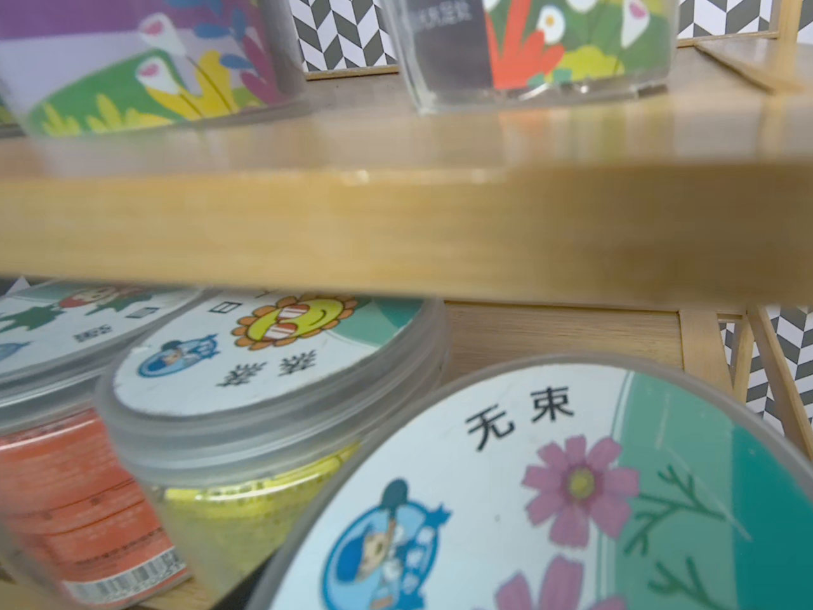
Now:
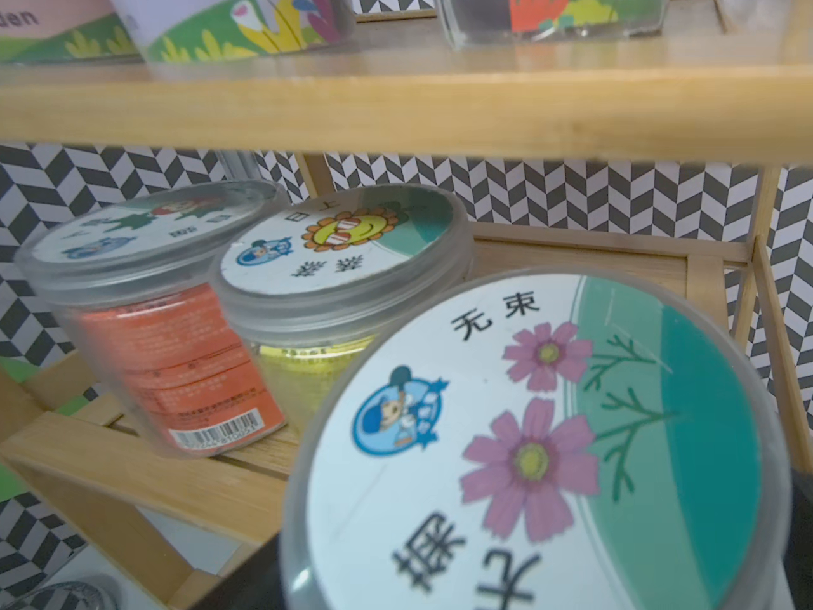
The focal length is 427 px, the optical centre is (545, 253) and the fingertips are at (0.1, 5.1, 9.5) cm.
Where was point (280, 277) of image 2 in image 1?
[201, 390]
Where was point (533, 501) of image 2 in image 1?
out of view
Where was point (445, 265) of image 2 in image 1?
[420, 356]
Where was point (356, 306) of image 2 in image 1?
[306, 420]
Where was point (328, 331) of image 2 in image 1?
[267, 459]
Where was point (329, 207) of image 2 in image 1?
[267, 293]
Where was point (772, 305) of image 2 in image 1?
[775, 361]
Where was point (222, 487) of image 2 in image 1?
out of view
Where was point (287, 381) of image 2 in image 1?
[205, 532]
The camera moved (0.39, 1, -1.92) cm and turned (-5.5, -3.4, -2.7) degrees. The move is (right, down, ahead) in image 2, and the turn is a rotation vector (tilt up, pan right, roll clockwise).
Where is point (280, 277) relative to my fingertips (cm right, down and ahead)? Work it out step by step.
In image 1: (201, 390)
Lens distortion: small, but non-square pixels can throw off triangulation
Estimated depth ≈ 12.9 cm
Right of the camera = (x − centre x) × depth ÷ focal length = (280 − 545) × 12.9 ÷ 427 = -8.0 cm
Down from the camera = (y − centre y) × depth ÷ focal length = (277 − 253) × 12.9 ÷ 427 = 0.7 cm
From the fingertips = (right, down, depth) − fingertips = (-8.0, 0.7, 12.9) − (0.1, 5.1, 9.5) = (-8.1, -4.4, 3.4) cm
Would closing now pinch that exact spot? no
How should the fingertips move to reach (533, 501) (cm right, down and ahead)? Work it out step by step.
In image 1: out of view, so can't triangulate
Estimated depth ≈ 6.5 cm
Right of the camera ≈ -0.2 cm
Down from the camera ≈ 3.5 cm
From the fingertips = (right, down, depth) − fingertips = (-0.2, 3.5, 6.5) − (0.1, 5.1, 9.5) = (-0.3, -1.6, -3.0) cm
Would closing now pinch that exact spot? no
